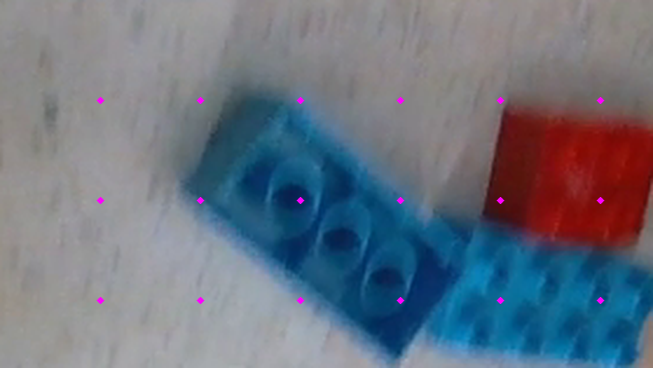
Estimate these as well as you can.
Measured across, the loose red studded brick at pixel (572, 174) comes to 0.041 m.
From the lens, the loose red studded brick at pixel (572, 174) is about 0.224 m away.
